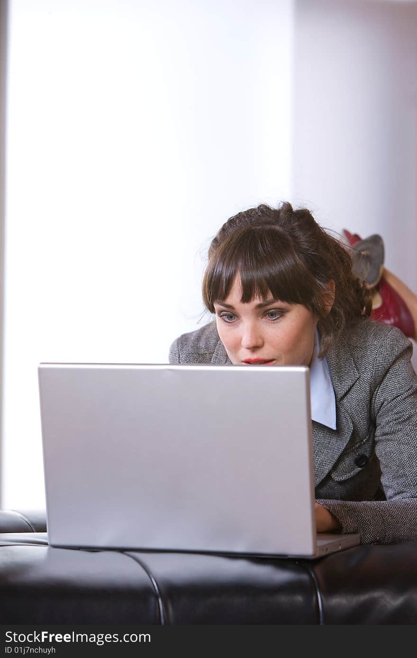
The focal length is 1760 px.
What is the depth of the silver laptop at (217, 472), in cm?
215.8
